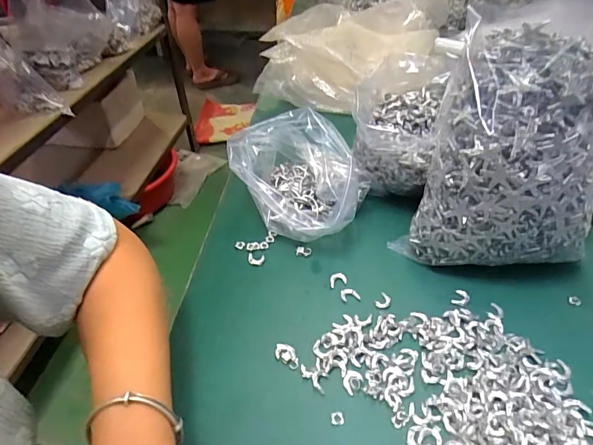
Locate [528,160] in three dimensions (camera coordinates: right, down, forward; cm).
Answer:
(19.0, -5.1, 33.5)

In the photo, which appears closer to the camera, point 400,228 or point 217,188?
point 400,228

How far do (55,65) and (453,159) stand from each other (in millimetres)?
1096

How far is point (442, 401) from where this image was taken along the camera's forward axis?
1.068 ft

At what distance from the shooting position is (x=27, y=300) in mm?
269

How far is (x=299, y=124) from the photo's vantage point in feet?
1.555

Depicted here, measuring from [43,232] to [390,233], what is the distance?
347 mm

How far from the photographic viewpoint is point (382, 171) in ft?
1.581

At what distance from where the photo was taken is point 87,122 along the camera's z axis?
4.914 ft

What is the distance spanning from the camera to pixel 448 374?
1.136ft

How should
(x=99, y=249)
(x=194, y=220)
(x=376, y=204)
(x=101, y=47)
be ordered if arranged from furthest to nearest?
(x=194, y=220) → (x=101, y=47) → (x=376, y=204) → (x=99, y=249)

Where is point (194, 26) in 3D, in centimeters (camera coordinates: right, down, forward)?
(-58.4, -112.0, 233.9)

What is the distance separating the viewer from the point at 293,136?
0.487 m

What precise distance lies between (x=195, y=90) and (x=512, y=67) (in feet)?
6.958

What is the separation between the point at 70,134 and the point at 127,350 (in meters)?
1.447

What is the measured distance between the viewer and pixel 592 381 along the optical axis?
13.60 inches

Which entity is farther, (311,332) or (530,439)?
(311,332)

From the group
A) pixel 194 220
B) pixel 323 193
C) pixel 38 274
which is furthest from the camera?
pixel 194 220

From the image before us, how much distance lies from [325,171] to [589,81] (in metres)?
0.261

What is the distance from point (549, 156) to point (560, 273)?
164 mm

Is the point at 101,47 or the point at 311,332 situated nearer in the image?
the point at 311,332

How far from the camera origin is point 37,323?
284 mm

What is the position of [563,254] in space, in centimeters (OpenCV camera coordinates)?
(25.9, 3.1, 39.8)
